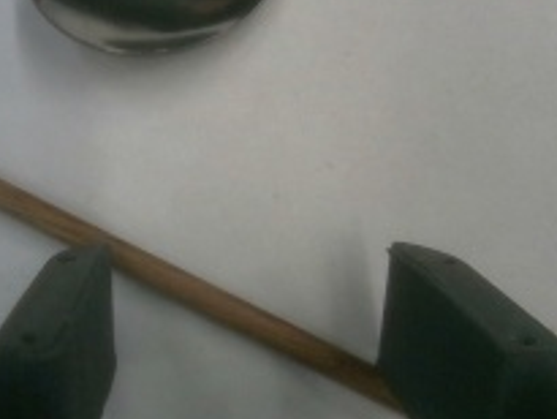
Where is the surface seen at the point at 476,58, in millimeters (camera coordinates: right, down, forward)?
(40, -31, 131)

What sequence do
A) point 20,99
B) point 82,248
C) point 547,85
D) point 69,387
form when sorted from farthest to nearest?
point 547,85 > point 20,99 > point 82,248 > point 69,387

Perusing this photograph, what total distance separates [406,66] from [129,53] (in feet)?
0.19

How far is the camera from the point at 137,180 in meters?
0.11

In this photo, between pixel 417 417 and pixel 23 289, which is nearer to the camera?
pixel 417 417

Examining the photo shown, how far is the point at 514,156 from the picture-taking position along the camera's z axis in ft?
0.42

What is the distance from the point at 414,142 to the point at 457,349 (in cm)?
5.8

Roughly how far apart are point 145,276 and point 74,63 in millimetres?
44

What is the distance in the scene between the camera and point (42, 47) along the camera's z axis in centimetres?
11.3

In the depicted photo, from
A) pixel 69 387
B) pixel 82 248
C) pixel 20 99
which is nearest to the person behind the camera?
pixel 69 387

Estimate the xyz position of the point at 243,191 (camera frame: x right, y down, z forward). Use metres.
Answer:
(-0.007, -0.003, 0.117)

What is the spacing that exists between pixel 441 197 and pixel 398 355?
0.148ft

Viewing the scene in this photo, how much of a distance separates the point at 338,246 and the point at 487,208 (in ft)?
0.10

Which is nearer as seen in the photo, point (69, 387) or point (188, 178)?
point (69, 387)

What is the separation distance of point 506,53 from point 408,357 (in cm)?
7.6

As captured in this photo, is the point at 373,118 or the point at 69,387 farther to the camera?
the point at 373,118

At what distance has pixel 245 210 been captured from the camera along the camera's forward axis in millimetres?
116

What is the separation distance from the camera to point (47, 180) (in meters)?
0.11

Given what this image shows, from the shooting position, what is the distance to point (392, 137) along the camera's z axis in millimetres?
125

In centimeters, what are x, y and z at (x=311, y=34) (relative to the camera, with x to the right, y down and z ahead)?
(0.6, -3.6, 12.5)

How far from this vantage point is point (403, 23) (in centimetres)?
12.9

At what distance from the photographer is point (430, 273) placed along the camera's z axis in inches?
3.35

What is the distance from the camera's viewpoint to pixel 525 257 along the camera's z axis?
0.414ft
